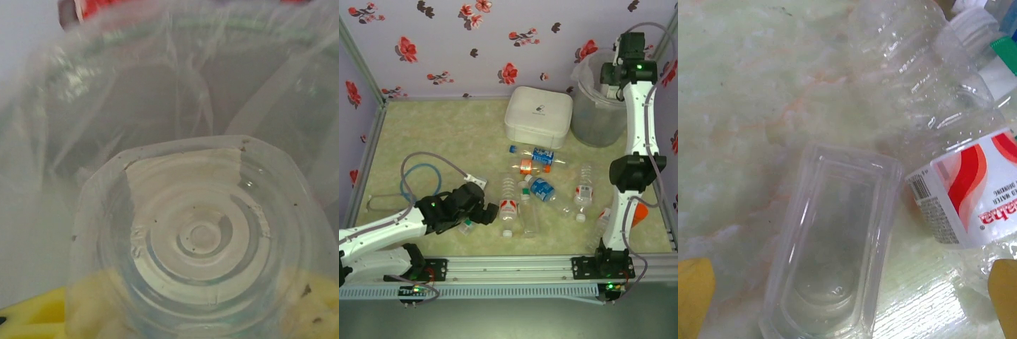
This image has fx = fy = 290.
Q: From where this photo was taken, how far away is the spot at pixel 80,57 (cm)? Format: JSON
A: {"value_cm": 16.1}
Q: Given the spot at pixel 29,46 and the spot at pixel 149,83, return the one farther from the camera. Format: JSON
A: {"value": "spot at pixel 29,46"}
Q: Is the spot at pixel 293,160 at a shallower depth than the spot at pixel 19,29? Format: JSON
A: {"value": true}
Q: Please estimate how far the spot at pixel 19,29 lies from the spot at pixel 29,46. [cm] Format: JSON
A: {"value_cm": 2.0}
